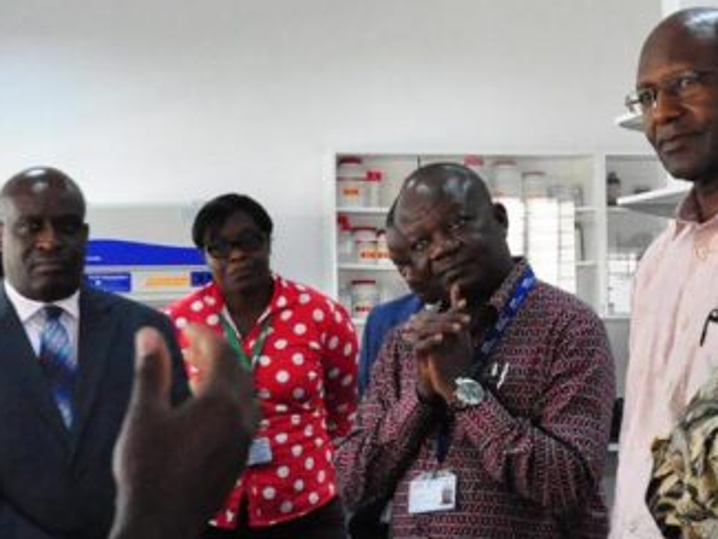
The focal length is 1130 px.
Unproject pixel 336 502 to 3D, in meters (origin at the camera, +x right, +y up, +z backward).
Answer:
(-0.06, -0.62, -3.03)

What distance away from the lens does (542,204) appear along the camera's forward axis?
6326 mm

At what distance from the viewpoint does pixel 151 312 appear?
253 cm

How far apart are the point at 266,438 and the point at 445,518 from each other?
114 cm

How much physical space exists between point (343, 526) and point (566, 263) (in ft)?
11.6

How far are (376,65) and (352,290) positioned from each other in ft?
4.40

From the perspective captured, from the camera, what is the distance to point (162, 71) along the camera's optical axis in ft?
20.8

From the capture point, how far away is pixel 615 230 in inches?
264

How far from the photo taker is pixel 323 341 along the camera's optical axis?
3207 millimetres

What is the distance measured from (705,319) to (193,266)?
4.43 metres

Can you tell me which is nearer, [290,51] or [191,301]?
[191,301]

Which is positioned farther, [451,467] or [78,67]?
[78,67]

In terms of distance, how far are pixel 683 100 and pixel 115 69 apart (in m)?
4.93

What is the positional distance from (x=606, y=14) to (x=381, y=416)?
5.35 metres

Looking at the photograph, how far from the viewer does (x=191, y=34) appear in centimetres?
637

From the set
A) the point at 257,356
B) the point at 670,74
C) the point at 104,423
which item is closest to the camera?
the point at 670,74

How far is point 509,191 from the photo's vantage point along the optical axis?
6.43 metres

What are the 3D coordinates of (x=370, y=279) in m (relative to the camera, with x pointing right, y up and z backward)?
(0.06, -0.05, -6.37)

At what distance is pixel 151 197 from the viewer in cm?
628

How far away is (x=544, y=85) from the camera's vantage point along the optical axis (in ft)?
22.3

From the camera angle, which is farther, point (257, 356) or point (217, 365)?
point (257, 356)

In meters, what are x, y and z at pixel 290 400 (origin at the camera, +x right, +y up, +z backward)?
(-0.19, -0.36, -3.09)

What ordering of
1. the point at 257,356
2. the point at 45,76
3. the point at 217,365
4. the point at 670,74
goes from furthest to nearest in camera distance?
the point at 45,76 → the point at 257,356 → the point at 670,74 → the point at 217,365
